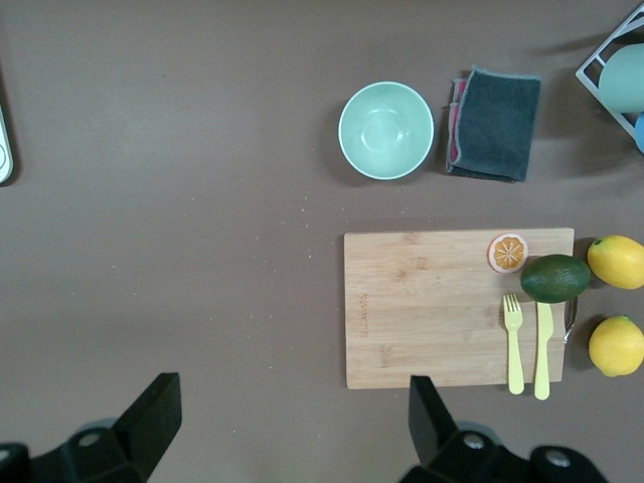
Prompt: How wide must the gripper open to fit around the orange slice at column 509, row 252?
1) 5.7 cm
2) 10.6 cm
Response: 1

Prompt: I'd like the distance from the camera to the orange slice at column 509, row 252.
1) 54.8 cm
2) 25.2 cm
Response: 1

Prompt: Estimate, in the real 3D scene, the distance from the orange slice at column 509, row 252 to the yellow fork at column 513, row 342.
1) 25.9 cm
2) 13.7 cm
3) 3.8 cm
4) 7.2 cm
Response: 2

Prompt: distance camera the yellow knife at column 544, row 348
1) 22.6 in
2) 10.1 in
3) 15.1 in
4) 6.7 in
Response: 1

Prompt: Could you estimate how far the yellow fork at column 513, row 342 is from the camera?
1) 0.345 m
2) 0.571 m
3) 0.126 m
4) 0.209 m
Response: 2

